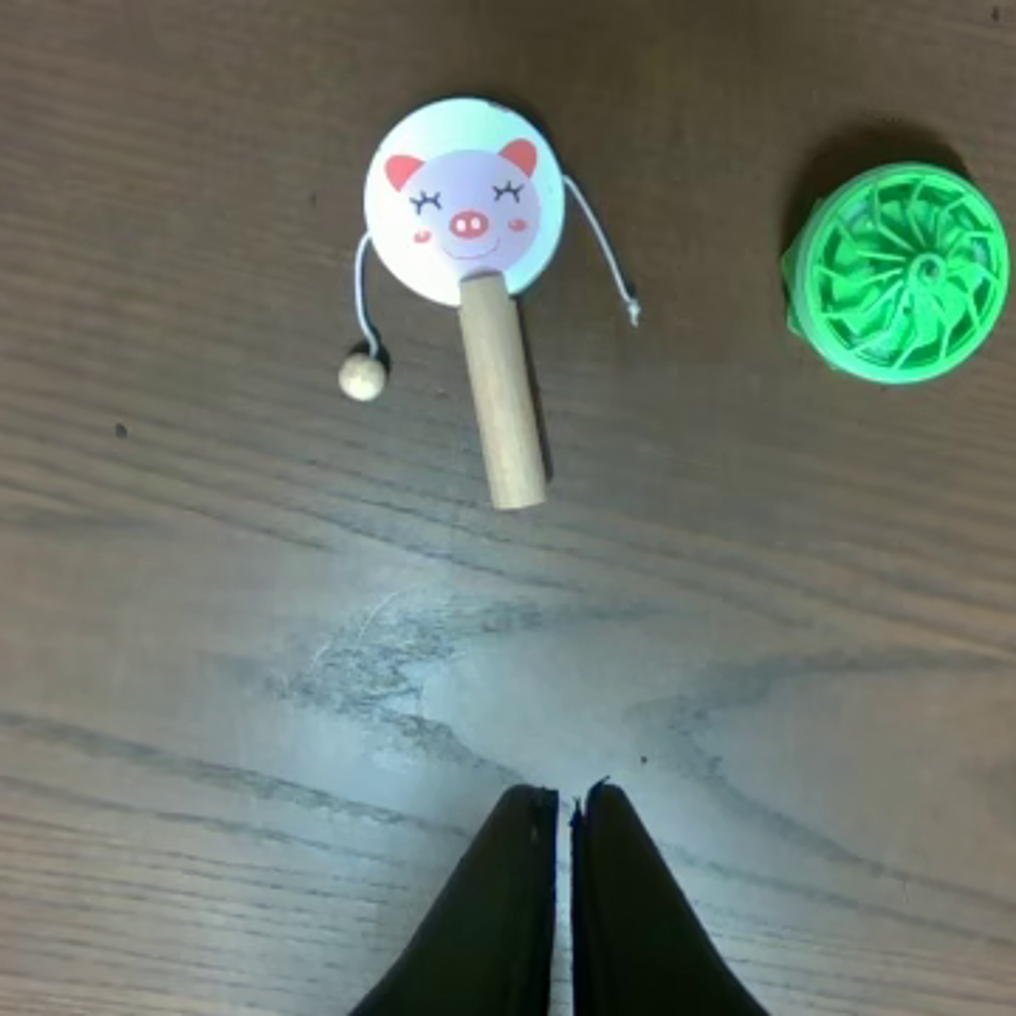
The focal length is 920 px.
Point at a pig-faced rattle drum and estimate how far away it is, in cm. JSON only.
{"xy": [469, 187], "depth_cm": 22.6}
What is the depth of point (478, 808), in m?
0.27
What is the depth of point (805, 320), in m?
0.23
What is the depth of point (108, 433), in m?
0.25
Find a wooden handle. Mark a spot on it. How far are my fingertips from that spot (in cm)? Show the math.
Where the fingertips would meet: at (539, 833), depth ≈ 9.5 cm
Wooden handle: at (489, 309), depth ≈ 22.9 cm
Forward = object depth - fingertip depth = 22.9 - 9.5 = 13.4 cm
Right of the fingertips ≈ -1.4 cm
Down from the fingertips ≈ -8.4 cm
Total distance = √(forward² + right² + down²) = √(13.4² + (-1.4)² + (-8.4)²) = 15.9 cm
